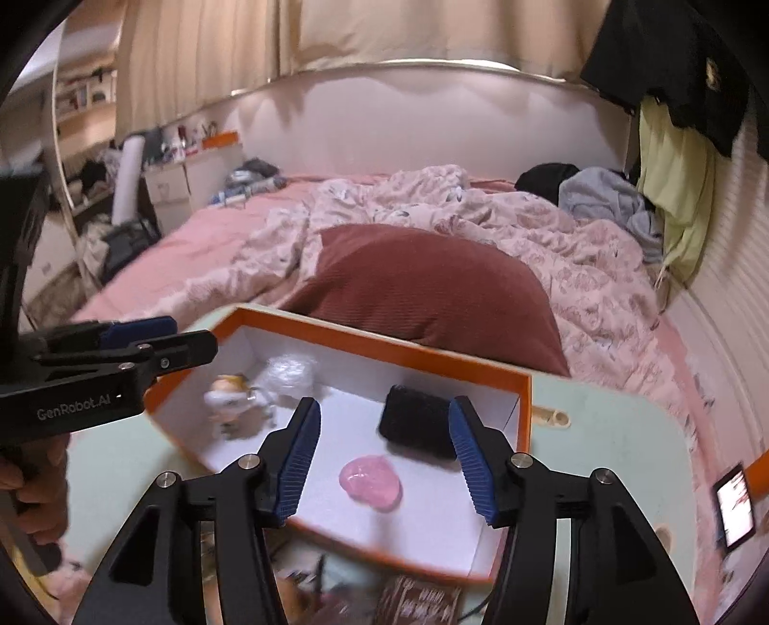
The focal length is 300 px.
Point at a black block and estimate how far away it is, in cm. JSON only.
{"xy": [418, 428], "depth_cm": 18.9}
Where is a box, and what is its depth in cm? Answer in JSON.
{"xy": [385, 346], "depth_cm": 20.1}
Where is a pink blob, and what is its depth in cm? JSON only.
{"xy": [370, 481], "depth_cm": 18.1}
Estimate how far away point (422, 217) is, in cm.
46.3
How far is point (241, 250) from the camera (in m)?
0.576
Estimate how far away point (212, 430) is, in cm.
20.9
